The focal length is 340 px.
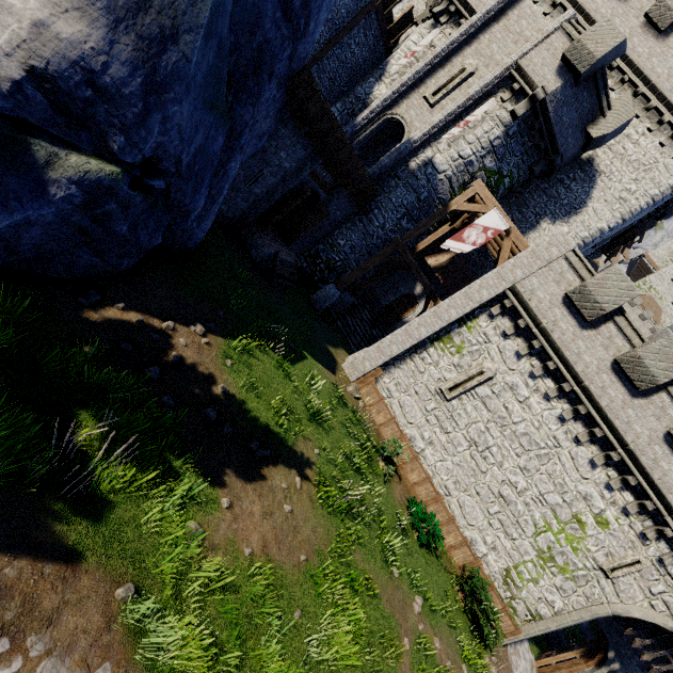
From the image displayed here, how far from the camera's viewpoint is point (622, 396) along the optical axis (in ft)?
41.9

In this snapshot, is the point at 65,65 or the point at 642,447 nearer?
the point at 65,65

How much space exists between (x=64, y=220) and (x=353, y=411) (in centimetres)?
1150

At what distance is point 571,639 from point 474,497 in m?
14.2

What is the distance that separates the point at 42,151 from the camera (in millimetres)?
5203

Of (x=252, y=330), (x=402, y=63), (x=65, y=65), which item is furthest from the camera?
(x=402, y=63)

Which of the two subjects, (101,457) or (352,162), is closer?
(101,457)

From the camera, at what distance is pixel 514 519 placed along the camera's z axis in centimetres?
1440

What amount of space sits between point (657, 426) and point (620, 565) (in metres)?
5.61

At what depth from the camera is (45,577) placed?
3.79 metres

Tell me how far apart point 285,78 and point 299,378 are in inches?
354

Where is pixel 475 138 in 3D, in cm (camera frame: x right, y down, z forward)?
(692, -989, 1698)

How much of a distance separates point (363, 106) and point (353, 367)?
1453 cm

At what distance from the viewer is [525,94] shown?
52.6 ft

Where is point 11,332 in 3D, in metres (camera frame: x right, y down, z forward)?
(-4.62, -0.06, 4.87)

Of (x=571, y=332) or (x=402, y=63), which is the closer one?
(x=571, y=332)

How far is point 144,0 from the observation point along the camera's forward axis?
5.08 meters

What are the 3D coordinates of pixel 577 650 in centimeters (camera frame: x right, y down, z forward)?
(1152, 1497, 1622)

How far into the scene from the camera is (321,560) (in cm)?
818

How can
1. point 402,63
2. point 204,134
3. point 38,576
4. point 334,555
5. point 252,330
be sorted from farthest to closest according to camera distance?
1. point 402,63
2. point 252,330
3. point 334,555
4. point 204,134
5. point 38,576

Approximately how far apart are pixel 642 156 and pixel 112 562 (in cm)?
2645

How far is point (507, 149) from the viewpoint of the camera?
56.6 feet

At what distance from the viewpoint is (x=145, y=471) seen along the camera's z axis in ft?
18.0
